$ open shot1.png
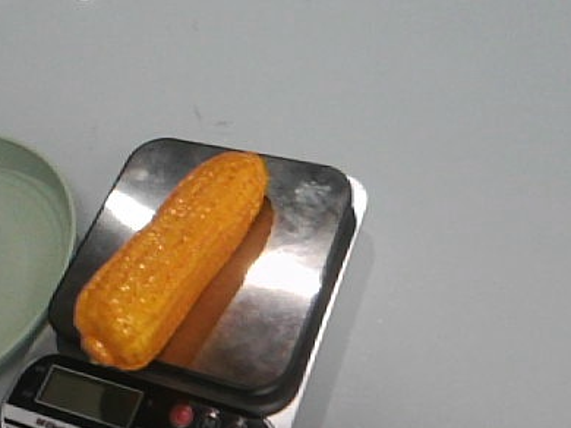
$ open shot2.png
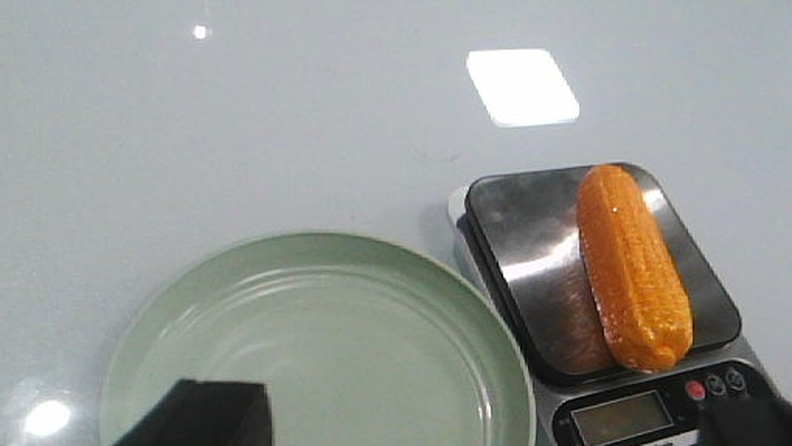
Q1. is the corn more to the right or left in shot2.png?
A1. right

